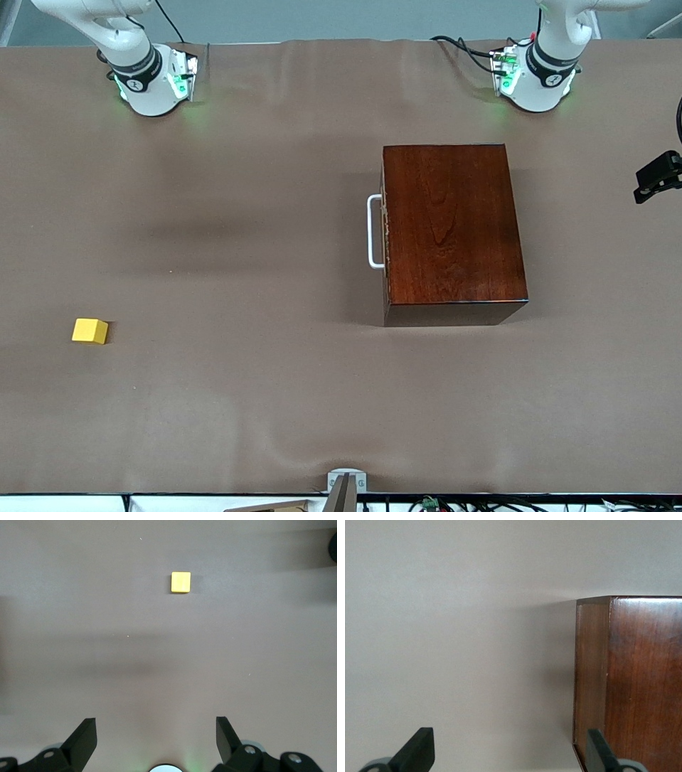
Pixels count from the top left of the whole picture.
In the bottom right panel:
<question>At what distance from the camera does the box at x=657, y=682 appear? In cm, please. Reply in plain English.</question>
<answer>Roughly 37.3 cm.</answer>
<question>Does pixel x=499, y=592 sit beyond the 38 cm mark from the camera? Reply YES or NO.</question>
<answer>YES</answer>
<question>I'd like to know the distance between pixel x=630, y=631 and the box at x=657, y=682. In cm, please. Reply in plain English.</question>
<answer>Looks like 8.8 cm.</answer>
<question>I'm trying to figure out if pixel x=592, y=705 or pixel x=679, y=604 is closer to the camera. Which? Reply in plain English.</question>
<answer>It's pixel x=679, y=604.</answer>
<question>Between pixel x=457, y=755 and pixel x=580, y=688, which is further from where the shot was taken? Reply in plain English.</question>
<answer>Pixel x=457, y=755 is further.</answer>
<question>What is the depth value of pixel x=388, y=764? In cm, please. Reply in plain English.</question>
<answer>I'd estimate 12.6 cm.</answer>
<question>What depth does the camera see pixel x=630, y=631 at? In cm, please. Reply in plain English.</question>
<answer>Roughly 36.3 cm.</answer>
